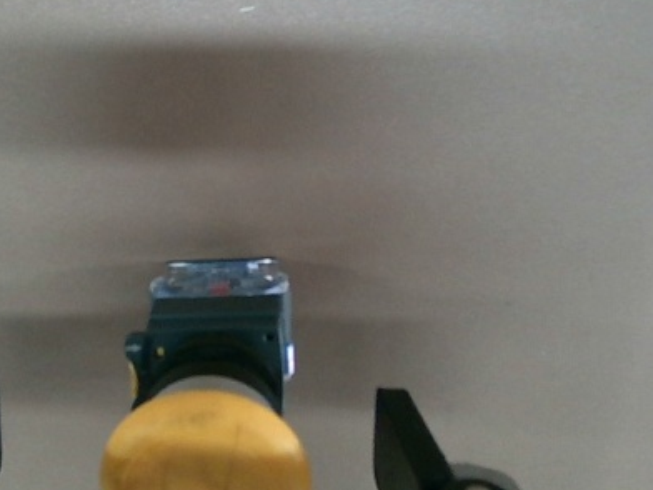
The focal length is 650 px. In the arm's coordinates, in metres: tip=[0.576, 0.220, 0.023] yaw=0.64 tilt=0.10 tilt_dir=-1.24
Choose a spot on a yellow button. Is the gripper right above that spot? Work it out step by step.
Yellow button: pixel (207, 485)
Going straight down, the gripper lands at: (193, 405)
Gap right in the picture ≈ 0.007 m
Gap up in the picture ≈ 0.017 m (measured in the arm's xy plane; from this camera angle, the point appears below the landing spot)
Picture right, in the arm's axes = (cos(yaw), sin(yaw)) = (cos(0.64), sin(0.64)) = (0.802, 0.597)
Picture up, in the arm's axes = (-sin(yaw), cos(yaw)) = (-0.597, 0.802)
Move = gap right × picture right + gap up × picture up = 0.007 × (0.802, 0.597) + 0.017 × (-0.597, 0.802) = (-0.005, 0.018) m
New position = tip + move = (0.576, 0.220) + (-0.005, 0.018) = (0.571, 0.238) m
Distance to move = √((-0.005)² + 0.018²) = 0.019 m
Lined up (within 0.02 m)? 0.019 < 0.02, so yes
